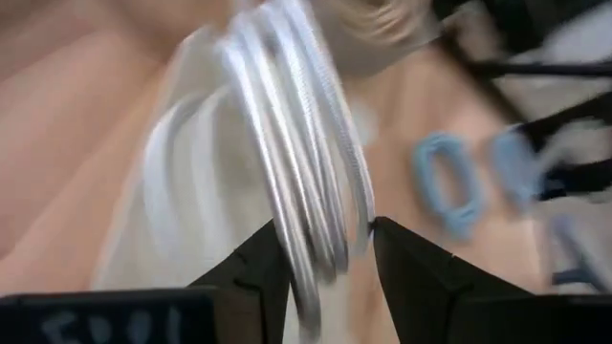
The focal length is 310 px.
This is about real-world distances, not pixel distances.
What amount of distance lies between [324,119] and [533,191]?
0.641 meters

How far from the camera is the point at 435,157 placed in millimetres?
443

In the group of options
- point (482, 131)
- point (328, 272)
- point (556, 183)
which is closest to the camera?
point (328, 272)

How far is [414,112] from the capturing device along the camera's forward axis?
1.488ft

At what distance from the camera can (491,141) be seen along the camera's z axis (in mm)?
582

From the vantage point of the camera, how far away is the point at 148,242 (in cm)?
19.6

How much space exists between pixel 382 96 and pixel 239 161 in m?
0.250

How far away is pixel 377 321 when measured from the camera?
28.2 centimetres

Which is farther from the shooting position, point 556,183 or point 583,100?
point 556,183

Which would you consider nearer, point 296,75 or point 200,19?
point 296,75

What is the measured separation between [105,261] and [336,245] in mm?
158

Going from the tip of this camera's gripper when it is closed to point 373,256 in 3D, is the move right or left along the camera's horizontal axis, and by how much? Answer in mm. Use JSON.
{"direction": "right", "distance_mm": 54}

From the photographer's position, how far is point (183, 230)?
21.0cm

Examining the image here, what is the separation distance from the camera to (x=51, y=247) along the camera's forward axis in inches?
6.68

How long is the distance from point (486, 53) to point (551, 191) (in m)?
0.403

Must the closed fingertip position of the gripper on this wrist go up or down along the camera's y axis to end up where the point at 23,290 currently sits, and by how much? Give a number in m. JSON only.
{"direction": "down", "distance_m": 0.040}

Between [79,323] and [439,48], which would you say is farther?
[439,48]

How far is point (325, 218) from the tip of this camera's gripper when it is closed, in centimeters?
2.1

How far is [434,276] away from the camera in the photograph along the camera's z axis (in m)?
0.064

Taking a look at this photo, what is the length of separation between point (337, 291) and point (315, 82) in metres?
0.218

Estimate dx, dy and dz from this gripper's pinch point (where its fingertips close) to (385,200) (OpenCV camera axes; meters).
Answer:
(0.077, 0.009, 0.239)

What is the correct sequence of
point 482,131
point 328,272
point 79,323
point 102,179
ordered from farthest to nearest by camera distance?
1. point 482,131
2. point 102,179
3. point 328,272
4. point 79,323

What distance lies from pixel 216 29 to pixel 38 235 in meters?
0.200

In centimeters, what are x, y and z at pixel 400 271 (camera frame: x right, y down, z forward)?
(2.4, 2.6, 8.2)

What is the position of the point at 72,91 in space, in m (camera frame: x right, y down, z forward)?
(-0.158, -0.056, 0.205)

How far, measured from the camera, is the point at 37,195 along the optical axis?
17.5cm

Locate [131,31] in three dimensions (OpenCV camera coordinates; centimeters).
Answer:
(-13.8, -11.2, 23.8)
